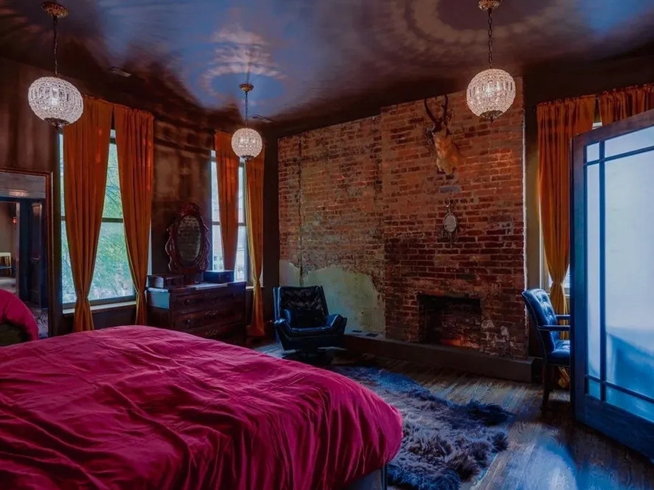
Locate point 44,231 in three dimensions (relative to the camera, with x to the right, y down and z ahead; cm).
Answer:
(-261, -12, 373)

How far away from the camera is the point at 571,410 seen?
3.16m

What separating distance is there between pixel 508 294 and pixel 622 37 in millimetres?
2417

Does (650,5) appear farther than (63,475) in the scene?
Yes

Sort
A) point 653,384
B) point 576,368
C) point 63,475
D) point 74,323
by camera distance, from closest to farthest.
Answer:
point 63,475 → point 653,384 → point 576,368 → point 74,323

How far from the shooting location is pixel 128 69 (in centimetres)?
377

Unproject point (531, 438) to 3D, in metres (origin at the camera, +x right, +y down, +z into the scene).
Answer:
(1.43, 1.34, 2.84)

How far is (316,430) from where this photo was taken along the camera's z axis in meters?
1.61

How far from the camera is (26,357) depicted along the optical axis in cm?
220

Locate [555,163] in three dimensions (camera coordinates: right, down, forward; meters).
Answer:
(2.27, -0.80, 4.04)

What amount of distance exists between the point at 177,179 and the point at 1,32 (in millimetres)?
2207

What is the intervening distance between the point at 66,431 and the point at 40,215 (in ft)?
10.1

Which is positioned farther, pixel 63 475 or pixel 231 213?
pixel 231 213

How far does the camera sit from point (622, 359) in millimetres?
2808

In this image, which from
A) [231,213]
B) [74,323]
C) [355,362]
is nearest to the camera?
[74,323]

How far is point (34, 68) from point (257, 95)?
2.09 m

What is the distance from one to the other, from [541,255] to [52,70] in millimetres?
5121

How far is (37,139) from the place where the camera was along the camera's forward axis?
3731mm

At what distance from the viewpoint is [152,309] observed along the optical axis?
4.54m

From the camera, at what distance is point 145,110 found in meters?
4.61

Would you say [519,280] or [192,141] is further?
[192,141]

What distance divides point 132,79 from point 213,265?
247 cm

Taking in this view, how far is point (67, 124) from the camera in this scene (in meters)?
2.91
